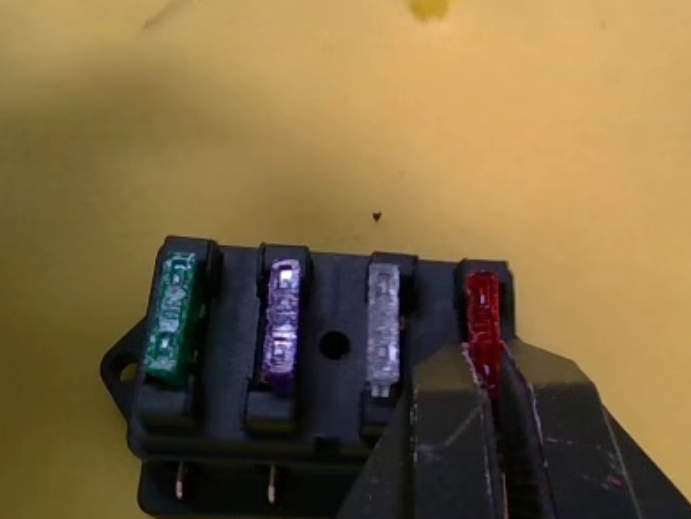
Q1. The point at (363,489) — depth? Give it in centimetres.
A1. 6.7

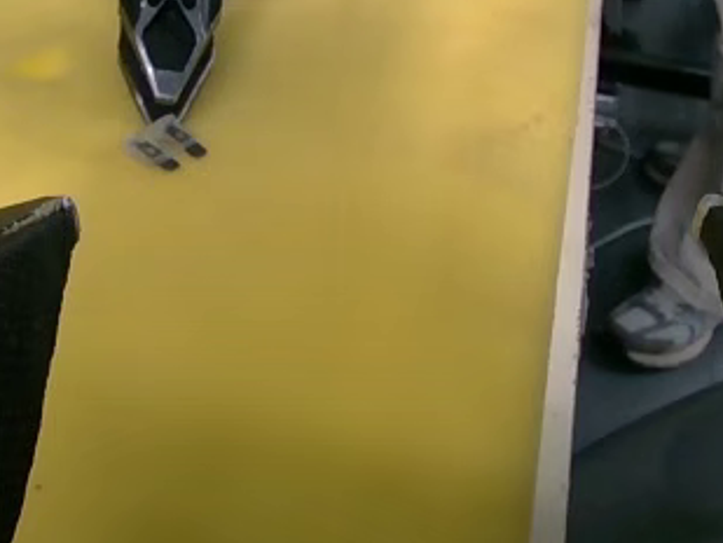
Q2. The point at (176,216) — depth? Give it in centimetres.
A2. 23.7

